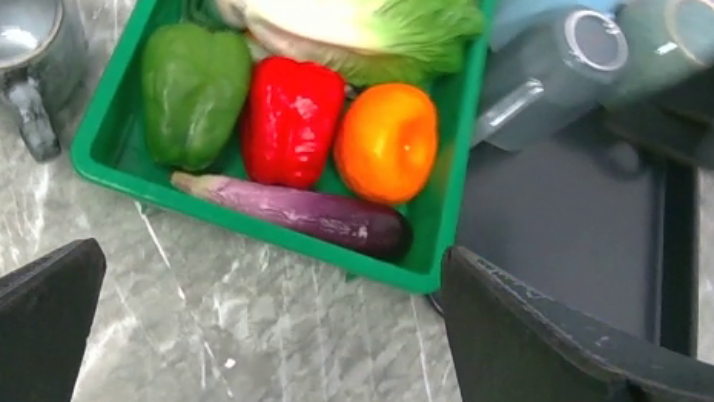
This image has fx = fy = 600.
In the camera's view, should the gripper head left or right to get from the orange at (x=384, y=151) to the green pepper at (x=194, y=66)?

Left.

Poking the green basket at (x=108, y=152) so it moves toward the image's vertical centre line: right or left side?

Left.

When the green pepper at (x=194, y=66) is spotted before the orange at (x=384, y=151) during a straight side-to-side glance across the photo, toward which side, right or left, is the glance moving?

Right.

